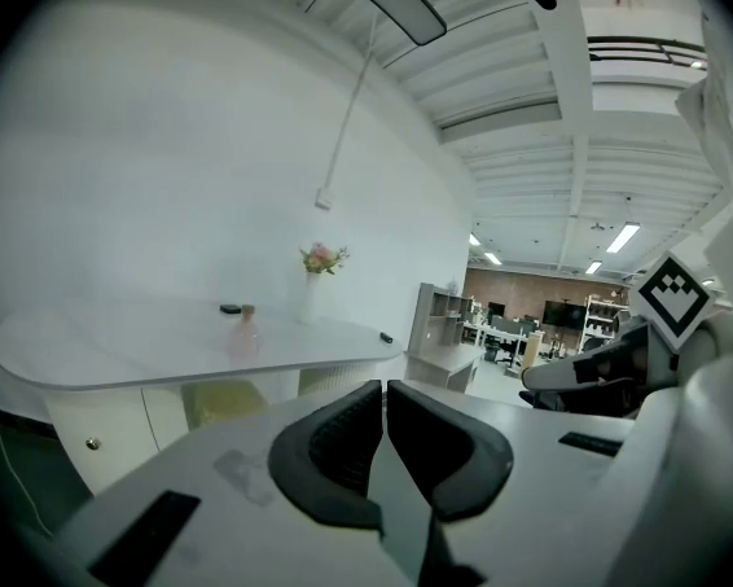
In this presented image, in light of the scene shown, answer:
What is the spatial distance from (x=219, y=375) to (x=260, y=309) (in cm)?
54.9

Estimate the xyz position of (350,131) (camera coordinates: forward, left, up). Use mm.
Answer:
(940, 108, 942)

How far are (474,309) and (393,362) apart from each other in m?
3.127

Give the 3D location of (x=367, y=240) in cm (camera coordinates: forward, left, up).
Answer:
(116.3, -0.2, 32.3)

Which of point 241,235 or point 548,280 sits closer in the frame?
point 241,235

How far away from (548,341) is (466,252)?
4.148 metres

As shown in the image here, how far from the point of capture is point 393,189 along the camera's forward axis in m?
1.234

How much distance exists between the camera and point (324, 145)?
34.24 inches

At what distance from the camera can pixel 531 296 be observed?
12.196 ft

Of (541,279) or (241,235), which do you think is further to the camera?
(541,279)

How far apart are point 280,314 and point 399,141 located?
1.393 meters

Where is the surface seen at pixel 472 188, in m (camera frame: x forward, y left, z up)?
(2.093, -1.329, 1.334)

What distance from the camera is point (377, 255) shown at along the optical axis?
124.0 cm

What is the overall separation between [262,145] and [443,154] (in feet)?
5.479

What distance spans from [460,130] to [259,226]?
6.138 ft

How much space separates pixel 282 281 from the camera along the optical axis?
883 millimetres

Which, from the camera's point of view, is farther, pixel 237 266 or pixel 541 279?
pixel 541 279

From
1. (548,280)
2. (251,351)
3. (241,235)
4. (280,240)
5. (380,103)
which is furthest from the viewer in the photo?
(548,280)

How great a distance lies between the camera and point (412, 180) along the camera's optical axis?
1.344m

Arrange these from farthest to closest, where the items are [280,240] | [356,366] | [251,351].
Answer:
[280,240]
[356,366]
[251,351]

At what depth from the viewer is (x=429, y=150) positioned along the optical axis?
4.690 ft

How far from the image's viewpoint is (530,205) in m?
2.203

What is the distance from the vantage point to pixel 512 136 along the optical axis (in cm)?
126.5
